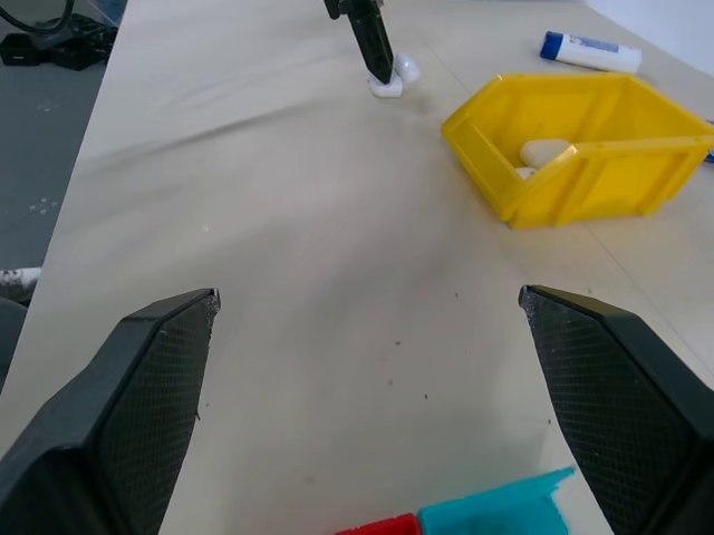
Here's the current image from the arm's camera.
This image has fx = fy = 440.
Tell me how far into the scene the spot at pixel (576,55) sits, measured from the camera. Use inches. Don't use digits. twenty-three inches
From the camera, how far is the spot at pixel (310,252)? Use inches. Don't use digits. twelve inches
Quick one: depth of the spot at pixel (617,65)? Use inches. Don't use digits. twenty-three inches
